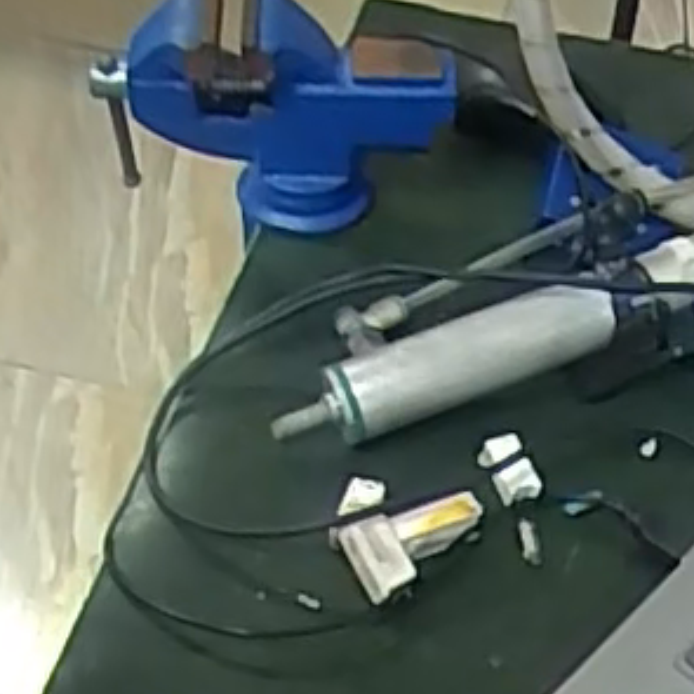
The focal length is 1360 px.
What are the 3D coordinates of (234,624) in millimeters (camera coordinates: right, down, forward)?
(-40, 98, 477)

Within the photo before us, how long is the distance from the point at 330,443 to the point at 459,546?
67 mm

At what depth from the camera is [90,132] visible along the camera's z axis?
6.999 feet

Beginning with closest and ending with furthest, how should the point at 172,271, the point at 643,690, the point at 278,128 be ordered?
the point at 643,690, the point at 278,128, the point at 172,271

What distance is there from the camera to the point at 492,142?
682mm

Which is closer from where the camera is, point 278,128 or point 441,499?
point 441,499

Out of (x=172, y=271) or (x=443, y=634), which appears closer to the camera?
(x=443, y=634)

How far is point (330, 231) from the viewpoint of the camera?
0.65 metres

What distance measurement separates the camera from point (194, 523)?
0.51m

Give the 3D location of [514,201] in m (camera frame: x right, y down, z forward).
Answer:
(0.078, -0.067, 0.644)

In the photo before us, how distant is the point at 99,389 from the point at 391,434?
119.5 cm

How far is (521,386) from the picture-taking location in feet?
1.81

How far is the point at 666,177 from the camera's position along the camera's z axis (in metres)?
0.59

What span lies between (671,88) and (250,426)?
350 mm

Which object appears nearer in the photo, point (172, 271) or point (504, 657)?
point (504, 657)

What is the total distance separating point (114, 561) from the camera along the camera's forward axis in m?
0.50

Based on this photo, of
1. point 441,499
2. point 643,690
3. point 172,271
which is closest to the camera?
point 643,690

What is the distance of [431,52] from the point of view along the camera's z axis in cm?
60.8

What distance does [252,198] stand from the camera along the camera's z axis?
638 millimetres

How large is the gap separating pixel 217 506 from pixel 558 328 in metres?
0.15

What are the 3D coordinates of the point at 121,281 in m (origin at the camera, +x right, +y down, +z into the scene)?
(-0.312, -0.088, 1.938)

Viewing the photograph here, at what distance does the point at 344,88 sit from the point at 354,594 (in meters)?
0.23

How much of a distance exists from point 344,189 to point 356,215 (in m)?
0.02
